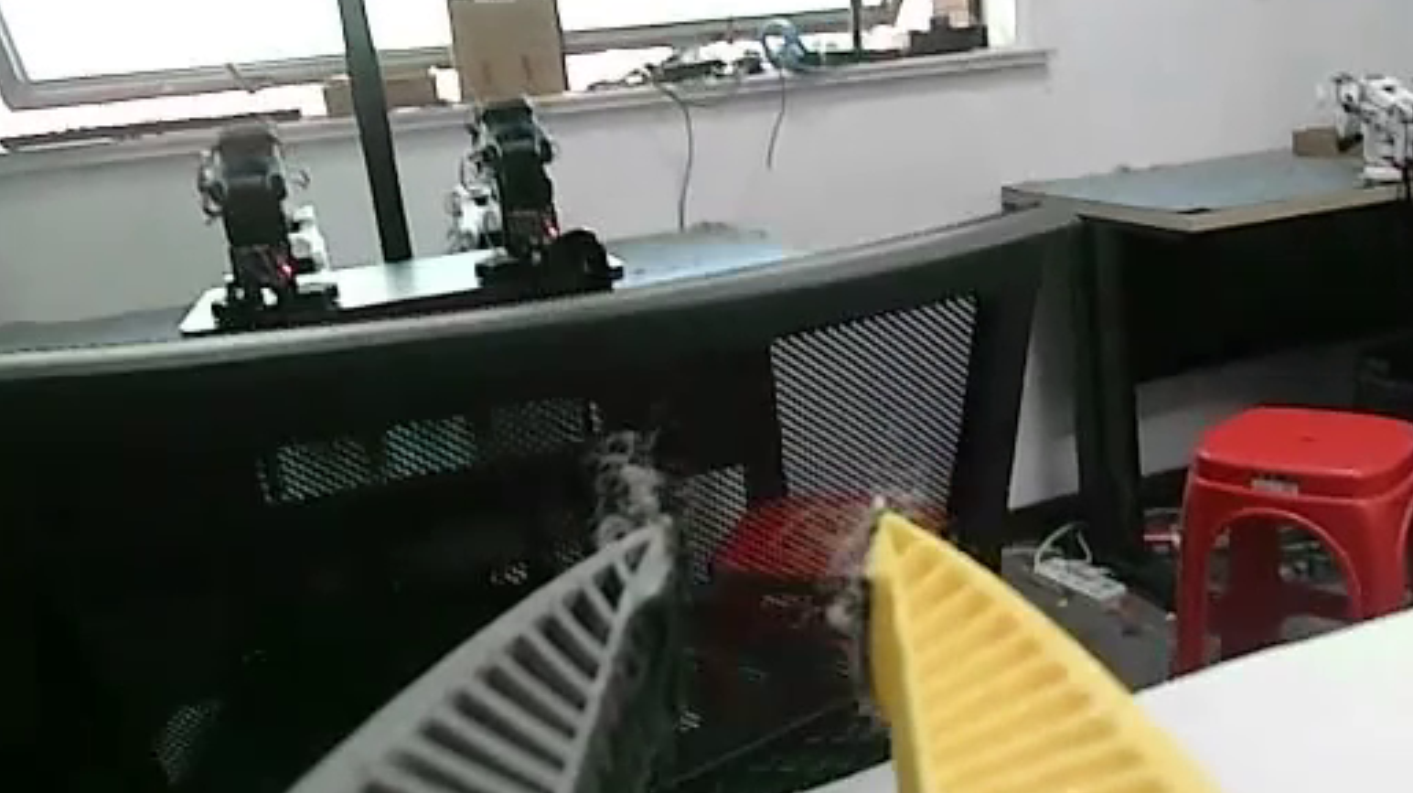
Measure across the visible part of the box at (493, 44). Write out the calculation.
Physical span ≈ 15.5 cm
Opposite edges: (455, 48), (561, 37)
Apparent span = √((561 - 455)² + (48 - 37)²) = 107 px
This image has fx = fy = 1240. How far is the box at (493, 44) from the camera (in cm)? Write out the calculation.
Distance = focal length · physical span / apparent span = 1240 · 15.5 / 107 = 179.6 cm
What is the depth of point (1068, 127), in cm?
217.6
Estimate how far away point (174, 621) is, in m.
0.503
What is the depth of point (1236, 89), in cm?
228.8
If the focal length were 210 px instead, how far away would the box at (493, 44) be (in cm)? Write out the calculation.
Distance = focal length · physical span / apparent span = 210 · 15.5 / 107 = 30.4 cm
